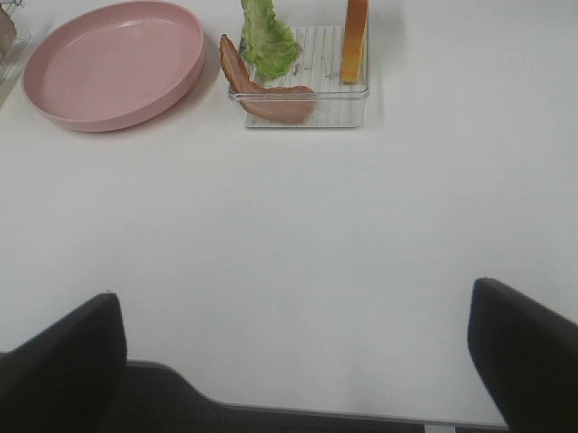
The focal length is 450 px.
- Let me know the depth of the point at <35, 274>. I need it in centimetres.
= 38.8
- Can you see whether the point at <69, 15> or the lettuce seen at <266, 41> is farther from the camera?
= point at <69, 15>
- Depth-wise, which is further back, the point at <64, 232> or the point at <301, 28>?
= point at <301, 28>
- Is the camera more than 61 centimeters away from the point at <554, 241>?
= no
- Work out how far the point at <107, 225> is from the camera's viewpoint. I need it in centimetres.
= 41.0
- Is the camera more than 16 centimeters away from the point at <454, 253>?
= yes
